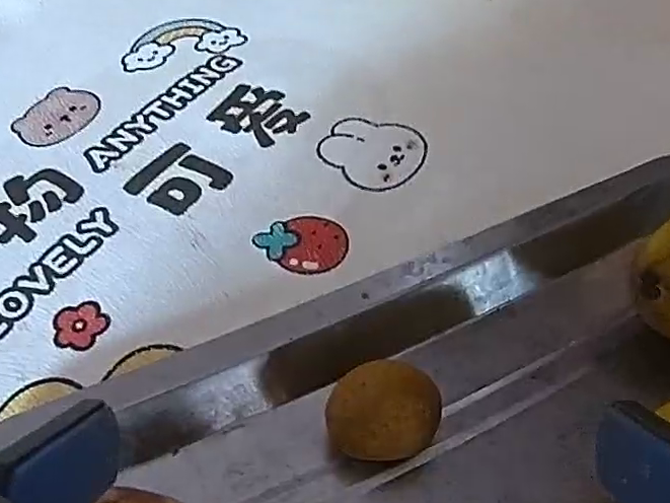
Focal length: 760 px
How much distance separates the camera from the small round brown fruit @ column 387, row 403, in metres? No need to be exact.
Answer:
~0.19 metres
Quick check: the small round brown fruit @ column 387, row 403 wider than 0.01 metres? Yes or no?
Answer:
Yes
